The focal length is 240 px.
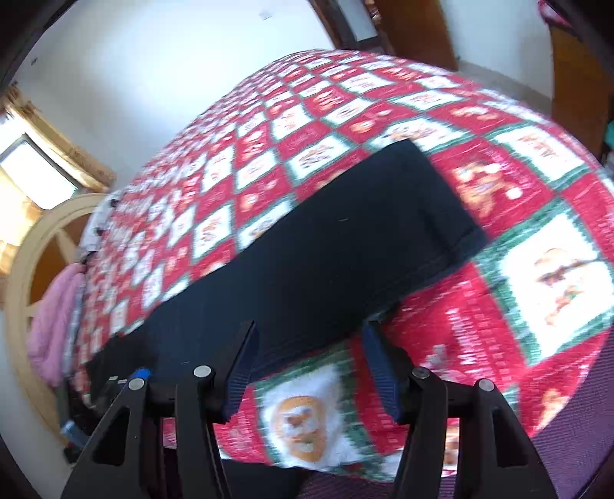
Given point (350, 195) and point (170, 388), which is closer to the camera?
point (170, 388)

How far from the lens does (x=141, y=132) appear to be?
162.9 centimetres

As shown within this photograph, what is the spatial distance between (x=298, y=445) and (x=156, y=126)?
8.595 feet

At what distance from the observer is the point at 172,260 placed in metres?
0.378

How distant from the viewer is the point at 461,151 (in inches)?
6.01

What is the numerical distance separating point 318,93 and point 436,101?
334mm

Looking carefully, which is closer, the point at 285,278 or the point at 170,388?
the point at 170,388

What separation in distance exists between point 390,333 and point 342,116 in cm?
35.1

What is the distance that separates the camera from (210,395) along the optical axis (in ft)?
0.213

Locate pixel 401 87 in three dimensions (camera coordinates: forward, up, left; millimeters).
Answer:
(308, 314, -163)

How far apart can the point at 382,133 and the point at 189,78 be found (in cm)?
231.9

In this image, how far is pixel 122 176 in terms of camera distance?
1783 millimetres

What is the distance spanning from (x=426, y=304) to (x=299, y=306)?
3.44 inches

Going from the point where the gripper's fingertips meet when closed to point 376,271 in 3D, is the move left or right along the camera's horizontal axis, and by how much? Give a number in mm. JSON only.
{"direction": "right", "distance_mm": 39}

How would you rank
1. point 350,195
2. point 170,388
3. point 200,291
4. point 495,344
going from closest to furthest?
point 170,388, point 495,344, point 350,195, point 200,291

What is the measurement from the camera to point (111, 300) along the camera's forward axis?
0.484 m

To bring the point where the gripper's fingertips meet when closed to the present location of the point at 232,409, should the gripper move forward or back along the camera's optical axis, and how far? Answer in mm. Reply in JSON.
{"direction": "back", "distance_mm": 62}

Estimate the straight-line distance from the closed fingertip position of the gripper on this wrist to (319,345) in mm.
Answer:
24

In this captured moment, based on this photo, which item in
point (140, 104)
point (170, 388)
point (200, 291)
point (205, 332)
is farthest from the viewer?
point (140, 104)

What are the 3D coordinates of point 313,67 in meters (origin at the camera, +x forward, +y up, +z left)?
(0.606, 0.679, -0.013)

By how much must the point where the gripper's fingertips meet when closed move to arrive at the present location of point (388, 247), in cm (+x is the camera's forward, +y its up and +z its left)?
(0.9, 4.6, -4.7)

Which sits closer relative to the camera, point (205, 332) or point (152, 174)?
point (205, 332)

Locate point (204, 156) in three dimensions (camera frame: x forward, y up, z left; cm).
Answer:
(56.1, 30.0, 29.4)

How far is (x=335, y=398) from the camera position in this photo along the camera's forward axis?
123mm

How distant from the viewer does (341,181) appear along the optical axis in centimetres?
17.9

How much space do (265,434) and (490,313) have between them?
0.175 meters

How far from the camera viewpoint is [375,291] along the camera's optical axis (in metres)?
0.133
